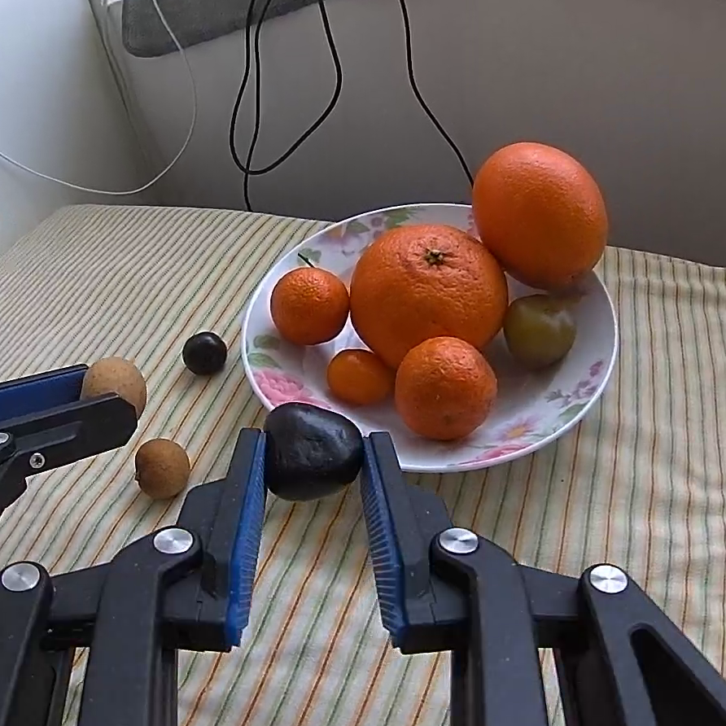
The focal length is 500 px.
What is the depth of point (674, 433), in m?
0.180
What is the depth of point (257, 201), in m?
0.556
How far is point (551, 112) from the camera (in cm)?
36.1
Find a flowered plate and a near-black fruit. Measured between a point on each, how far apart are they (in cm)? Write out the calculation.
Flowered plate: at (537, 408), depth ≈ 18.7 cm
Near-black fruit: at (315, 445), depth ≈ 11.2 cm
Gap across the image ≈ 9.2 cm
Depth gap = 18.7 - 11.2 = 7.5 cm
Distance = sqrt(gap across the image^2 + depth gap^2) = sqrt(9.2^2 + 7.5^2) = 11.9 cm
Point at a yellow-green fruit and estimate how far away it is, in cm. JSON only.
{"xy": [537, 324], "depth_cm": 19.9}
